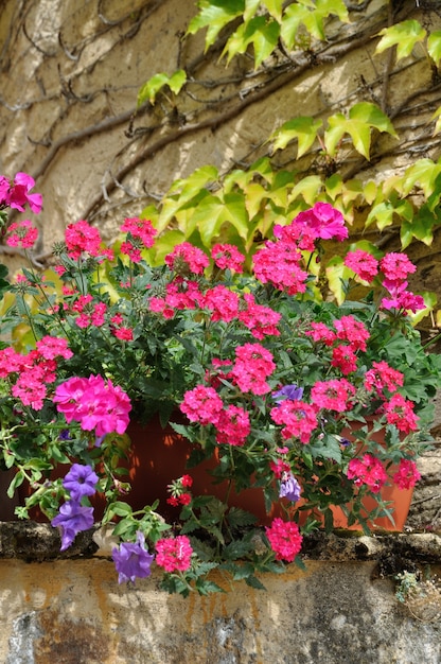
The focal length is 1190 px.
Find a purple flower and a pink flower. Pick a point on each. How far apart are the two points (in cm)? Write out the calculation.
Purple flower: at (133, 560), depth ≈ 130.3 cm
Pink flower: at (93, 404), depth ≈ 128.7 cm
Difference in the image plane ≈ 17.6 cm
Depth difference = 130.3 − 128.7 = 1.6 cm
Distance = √(difference in the image plane² + depth difference²) = √(17.6² + 1.6²) = 17.7 cm
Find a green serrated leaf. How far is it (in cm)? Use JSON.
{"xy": [401, 37], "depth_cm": 202.4}
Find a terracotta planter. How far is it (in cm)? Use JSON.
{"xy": [171, 466], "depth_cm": 147.0}
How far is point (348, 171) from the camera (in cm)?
213.1
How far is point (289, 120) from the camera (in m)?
2.195
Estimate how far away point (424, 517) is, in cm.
192.7
